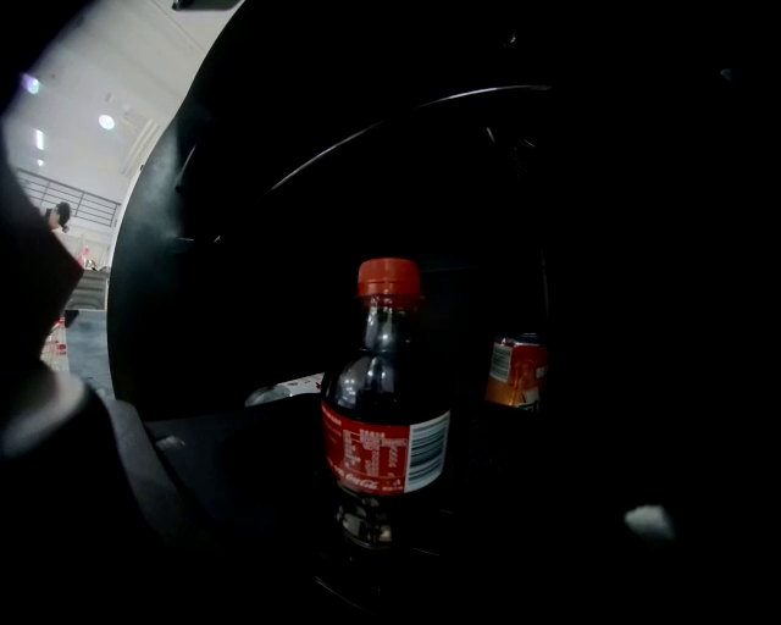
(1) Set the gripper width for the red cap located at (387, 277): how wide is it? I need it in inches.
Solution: 0.6 inches.
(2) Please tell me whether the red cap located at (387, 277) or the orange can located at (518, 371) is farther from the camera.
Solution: The orange can.
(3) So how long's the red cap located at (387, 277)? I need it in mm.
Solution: 26 millimetres.
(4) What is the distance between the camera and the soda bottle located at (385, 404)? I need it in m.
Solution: 0.059 metres.
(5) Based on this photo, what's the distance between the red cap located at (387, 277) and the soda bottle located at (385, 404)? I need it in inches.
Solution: 1.9 inches.
